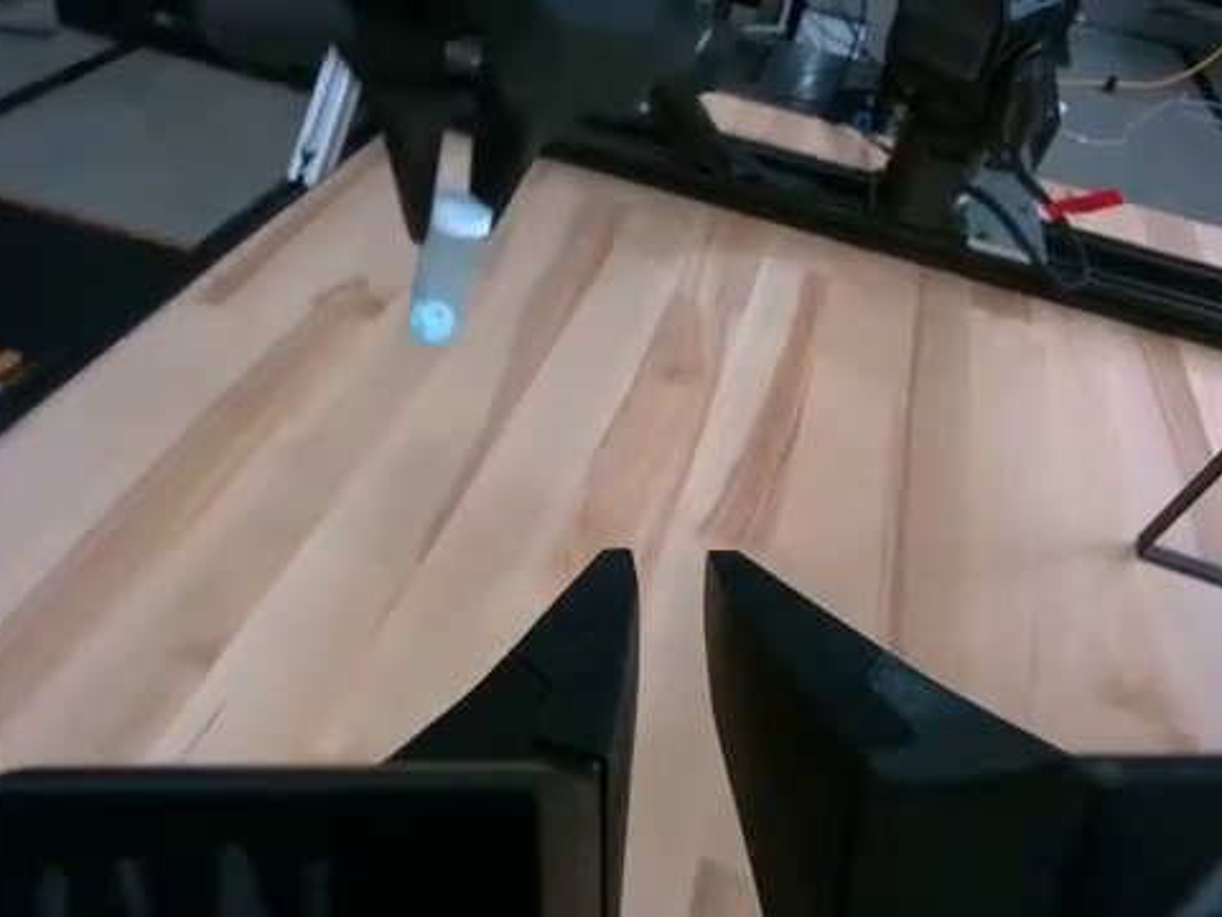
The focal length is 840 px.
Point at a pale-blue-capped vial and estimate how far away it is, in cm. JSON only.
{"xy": [464, 217], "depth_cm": 33.1}
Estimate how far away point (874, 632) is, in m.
0.337
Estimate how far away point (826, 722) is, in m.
0.067
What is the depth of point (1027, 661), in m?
0.336
